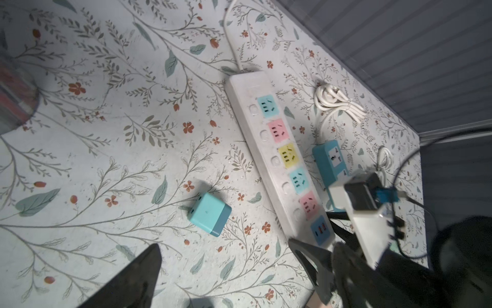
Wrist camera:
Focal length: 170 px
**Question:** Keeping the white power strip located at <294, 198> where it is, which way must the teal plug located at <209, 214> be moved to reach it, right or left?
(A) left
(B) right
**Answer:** B

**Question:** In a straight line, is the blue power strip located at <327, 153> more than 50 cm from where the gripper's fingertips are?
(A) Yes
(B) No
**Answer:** B

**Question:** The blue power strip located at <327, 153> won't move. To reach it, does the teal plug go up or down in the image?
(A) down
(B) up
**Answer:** B

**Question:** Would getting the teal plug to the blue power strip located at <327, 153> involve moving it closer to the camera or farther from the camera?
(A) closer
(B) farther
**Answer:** B

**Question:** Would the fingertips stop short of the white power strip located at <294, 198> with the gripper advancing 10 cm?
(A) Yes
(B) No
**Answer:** A

